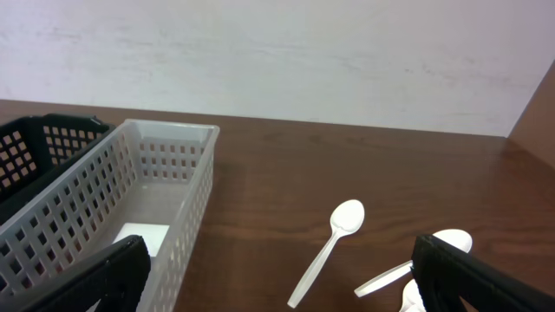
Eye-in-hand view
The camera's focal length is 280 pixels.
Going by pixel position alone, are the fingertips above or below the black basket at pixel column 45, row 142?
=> below
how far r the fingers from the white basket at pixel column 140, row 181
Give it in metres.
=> 0.350 metres
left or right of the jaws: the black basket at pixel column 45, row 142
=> left
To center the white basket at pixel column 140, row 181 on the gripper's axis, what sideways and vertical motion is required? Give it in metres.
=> 0.190 metres left / 0.125 metres down
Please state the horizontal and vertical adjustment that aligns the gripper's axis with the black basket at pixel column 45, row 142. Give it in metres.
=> 0.296 metres left / 0.063 metres down
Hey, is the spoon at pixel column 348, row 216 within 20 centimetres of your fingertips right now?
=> no
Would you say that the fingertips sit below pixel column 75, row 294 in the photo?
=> no
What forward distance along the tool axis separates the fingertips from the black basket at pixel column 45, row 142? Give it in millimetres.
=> 257 millimetres
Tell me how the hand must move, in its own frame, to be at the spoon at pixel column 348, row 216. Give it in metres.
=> 0.091 metres right / 0.148 metres down / 0.221 metres forward
